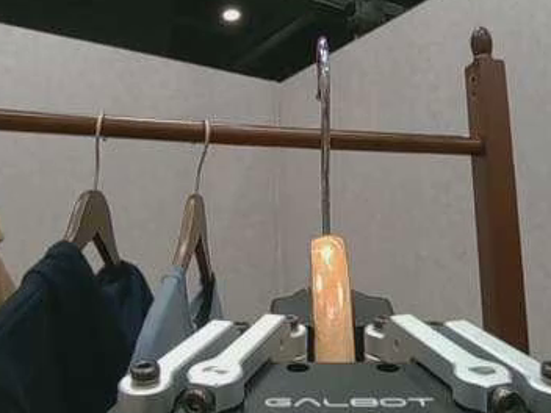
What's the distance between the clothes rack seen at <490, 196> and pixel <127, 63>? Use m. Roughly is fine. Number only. 2.0
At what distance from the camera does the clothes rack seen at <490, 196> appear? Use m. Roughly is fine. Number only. 0.7
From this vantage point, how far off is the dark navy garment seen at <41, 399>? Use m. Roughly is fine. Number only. 0.4
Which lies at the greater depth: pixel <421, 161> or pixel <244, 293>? pixel <244, 293>
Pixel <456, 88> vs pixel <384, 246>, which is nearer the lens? pixel <456, 88>
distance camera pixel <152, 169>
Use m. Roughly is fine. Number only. 2.4
